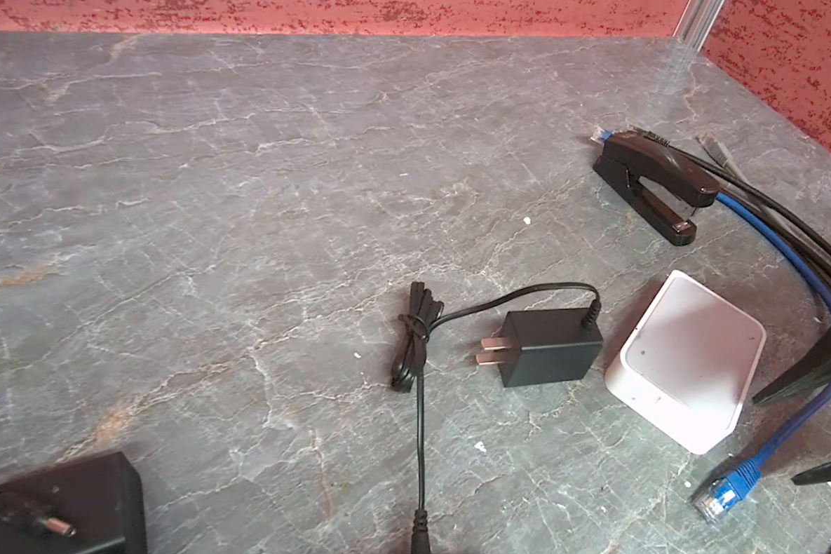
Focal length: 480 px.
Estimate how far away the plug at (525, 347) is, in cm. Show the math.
Real size ≈ 6.7 cm
Endpoints: (476, 355), (602, 337)
Size in pixels = √((602 - 476)² + (355 - 337)²) = 127 px
Depth = focal length × real size / size in pixels = 480 × 6.7 / 127 = 25.3 cm
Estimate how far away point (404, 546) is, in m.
0.20
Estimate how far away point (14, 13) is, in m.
0.37
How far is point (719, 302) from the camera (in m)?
0.31
